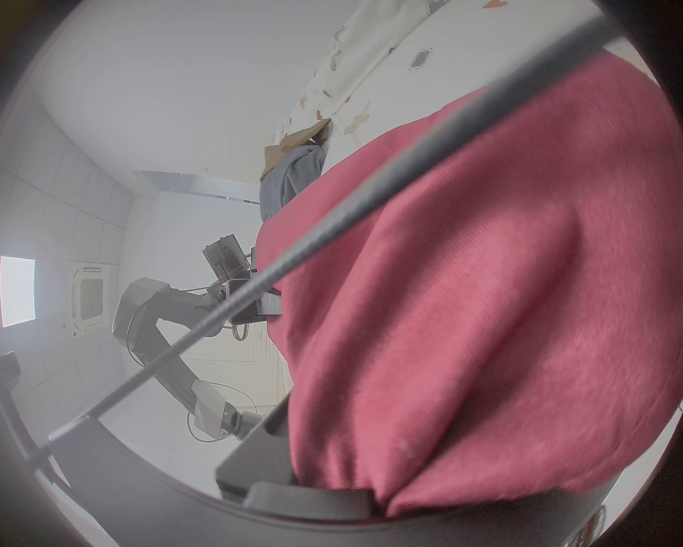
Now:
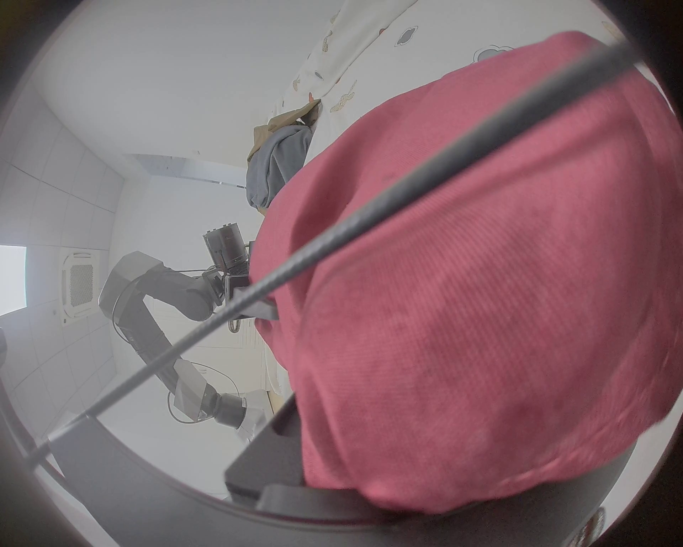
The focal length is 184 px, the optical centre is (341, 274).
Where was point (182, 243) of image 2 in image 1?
[193, 258]
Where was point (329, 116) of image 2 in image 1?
[343, 138]
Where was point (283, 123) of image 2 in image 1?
[295, 143]
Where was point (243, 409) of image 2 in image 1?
hidden
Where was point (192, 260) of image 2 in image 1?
[203, 274]
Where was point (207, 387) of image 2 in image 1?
[226, 405]
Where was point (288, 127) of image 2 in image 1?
[301, 147]
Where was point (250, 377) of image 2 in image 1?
[261, 390]
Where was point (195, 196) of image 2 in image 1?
[204, 212]
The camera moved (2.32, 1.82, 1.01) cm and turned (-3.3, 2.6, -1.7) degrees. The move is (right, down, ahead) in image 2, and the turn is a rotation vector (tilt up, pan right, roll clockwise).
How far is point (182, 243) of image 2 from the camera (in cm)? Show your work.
Match in image 1: (193, 258)
Lens distortion: too large to triangulate
Estimated depth ≈ 217.5 cm
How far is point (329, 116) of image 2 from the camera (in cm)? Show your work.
Match in image 1: (343, 138)
Lens distortion: too large to triangulate
Estimated depth ≈ 33.3 cm
